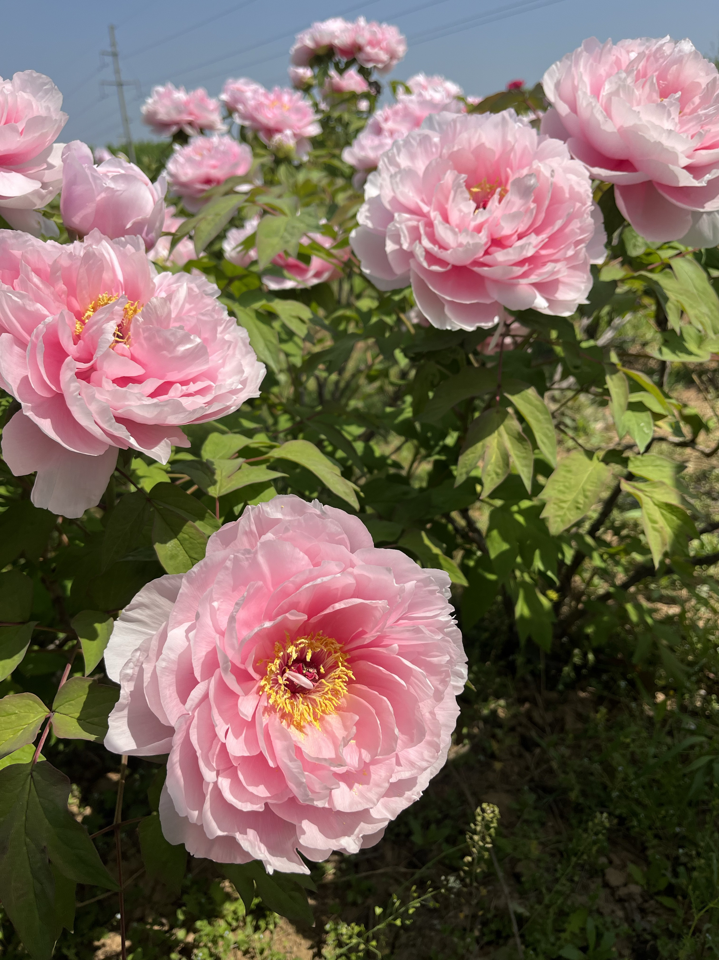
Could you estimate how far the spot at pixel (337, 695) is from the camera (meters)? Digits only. 0.430
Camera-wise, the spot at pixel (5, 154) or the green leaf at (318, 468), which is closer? spot at pixel (5, 154)
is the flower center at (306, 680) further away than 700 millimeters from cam No.
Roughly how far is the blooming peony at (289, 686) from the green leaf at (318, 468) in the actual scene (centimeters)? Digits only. 15.2
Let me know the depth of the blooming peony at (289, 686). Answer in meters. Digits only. 0.426
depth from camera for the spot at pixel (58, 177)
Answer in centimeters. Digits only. 49.4
